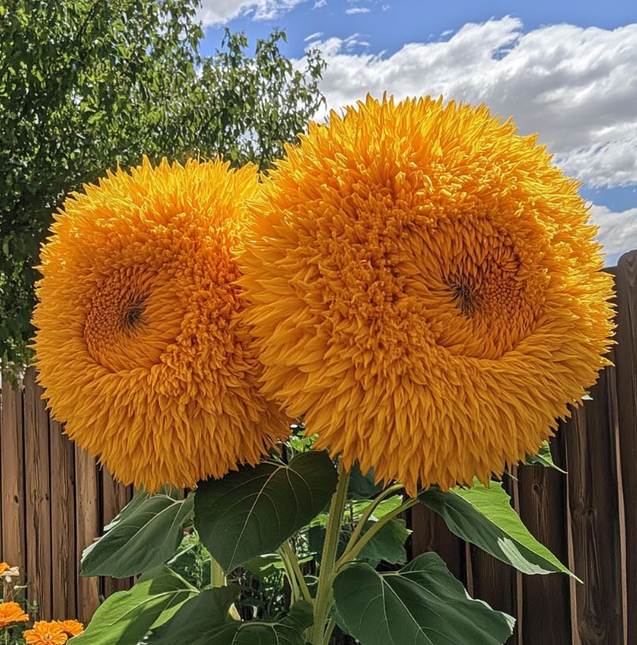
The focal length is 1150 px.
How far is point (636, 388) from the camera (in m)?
1.719
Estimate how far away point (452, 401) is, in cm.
71.1
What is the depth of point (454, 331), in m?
0.722
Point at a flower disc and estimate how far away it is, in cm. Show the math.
Pixel: (426, 290)
Endpoints: (350, 107), (502, 470)
Apparent size = sqrt((502 - 350)^2 + (470 - 107)^2) = 394 px
Real size ≈ 25.0 cm
Distance = focal length * real size / apparent size = 1150 * 25.0 / 394 = 73.0 cm
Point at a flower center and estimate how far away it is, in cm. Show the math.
Pixel: (131, 321)
Endpoints: (97, 361), (164, 283)
Apparent size = sqrt((164 - 97)^2 + (361 - 283)^2) = 103 px
Real size ≈ 6.9 cm
Distance = focal length * real size / apparent size = 1150 * 6.9 / 103 = 77.0 cm
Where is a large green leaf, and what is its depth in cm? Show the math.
Pixel: (491, 526)
Endpoints: (431, 488), (571, 575)
Apparent size = sqrt((571 - 431)^2 + (575 - 488)^2) = 165 px
Real size ≈ 14.2 cm
Distance = focal length * real size / apparent size = 1150 * 14.2 / 165 = 99.0 cm
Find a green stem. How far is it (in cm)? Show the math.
Pixel: (370, 534)
Endpoints: (334, 568), (414, 497)
Apparent size = sqrt((414 - 334)^2 + (568 - 497)^2) = 107 px
Real size ≈ 8.6 cm
Distance = focal length * real size / apparent size = 1150 * 8.6 / 107 = 92.4 cm
